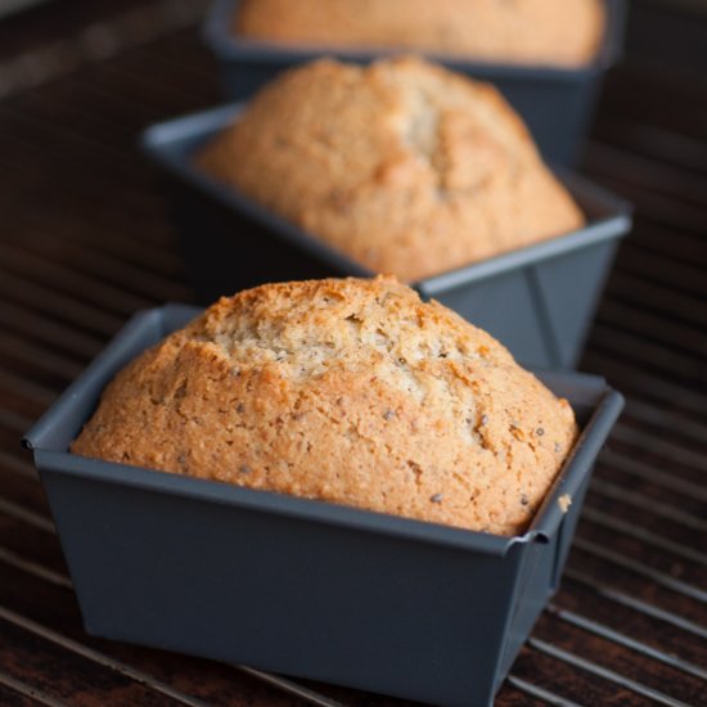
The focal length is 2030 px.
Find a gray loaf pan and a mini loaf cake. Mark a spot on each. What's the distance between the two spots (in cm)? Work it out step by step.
Gray loaf pan: pixel (482, 293), depth ≈ 41.6 cm
Mini loaf cake: pixel (342, 408), depth ≈ 34.7 cm
Offset across the image ≈ 3.6 cm
Depth offset = 41.6 − 34.7 = 6.9 cm
Total distance = √(offset across the image² + depth offset²) = √(3.6² + 6.9²) = 7.8 cm
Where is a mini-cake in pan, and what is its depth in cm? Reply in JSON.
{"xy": [395, 198], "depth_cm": 42.8}
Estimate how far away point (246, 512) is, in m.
0.340
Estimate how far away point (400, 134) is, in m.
0.438
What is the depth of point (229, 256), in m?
0.447
